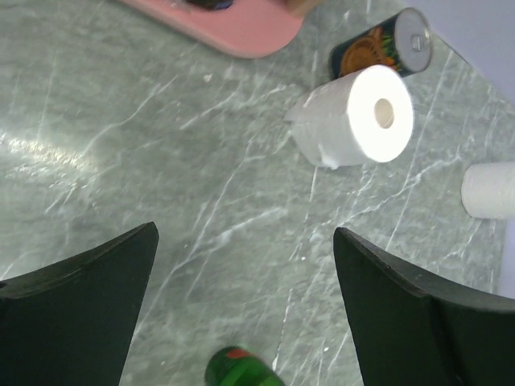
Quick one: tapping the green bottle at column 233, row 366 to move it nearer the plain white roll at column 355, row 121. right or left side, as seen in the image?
Left

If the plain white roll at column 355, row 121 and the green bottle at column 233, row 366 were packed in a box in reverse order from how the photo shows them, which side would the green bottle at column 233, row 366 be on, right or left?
Right

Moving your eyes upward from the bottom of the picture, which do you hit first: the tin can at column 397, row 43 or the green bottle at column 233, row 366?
The green bottle

